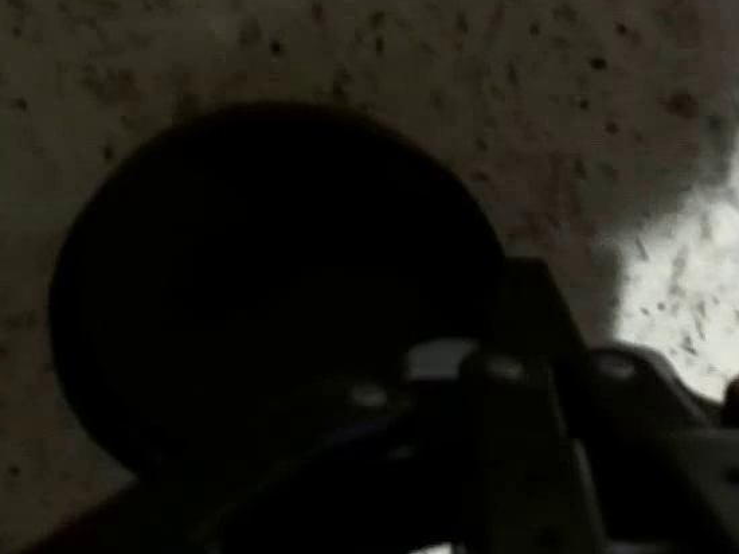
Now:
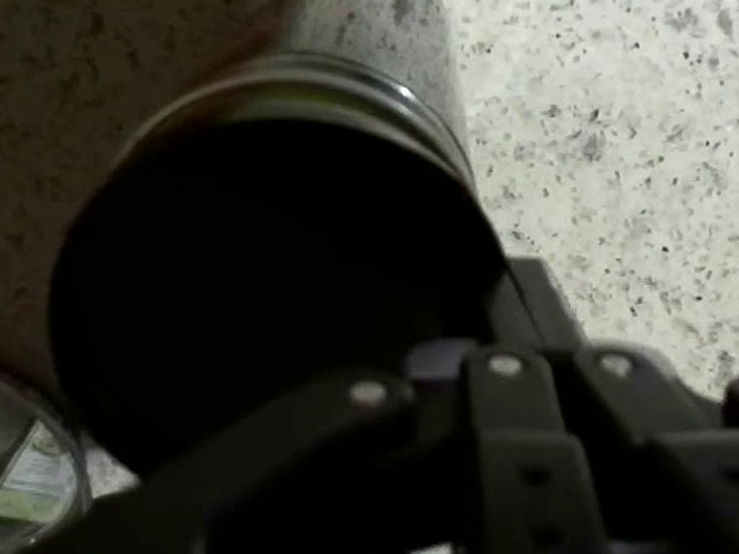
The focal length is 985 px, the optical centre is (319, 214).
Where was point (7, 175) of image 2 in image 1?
out of view
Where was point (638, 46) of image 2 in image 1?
[29, 106]
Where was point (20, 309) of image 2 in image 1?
out of view
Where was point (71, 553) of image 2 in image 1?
on the gripper
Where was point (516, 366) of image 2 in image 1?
on the gripper
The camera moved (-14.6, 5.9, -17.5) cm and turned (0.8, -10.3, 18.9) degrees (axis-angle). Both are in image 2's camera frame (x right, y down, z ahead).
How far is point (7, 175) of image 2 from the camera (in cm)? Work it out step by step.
In image 1: out of view, so can't triangulate
Depth by eye ~ 42.1 cm
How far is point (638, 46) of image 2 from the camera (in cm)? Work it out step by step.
In image 1: (29, 106)
Lens distortion: small
Corrected for the turn = (29, 106) rotated by (-0.8, 10.3, -18.9) degrees = (195, 191)
Parallax in x = 195 - 638 = -443 px
Pixels from centre = 195 - 319 = -124 px
Depth = (focal length * move right - pixels from centre * move ahead) / parallax = (985 * (-14.6) - (-124) * (-17.5)) / (-443) = (-14381 - 2170) / (-443) = -16551 / (-443) = 37.4 cm
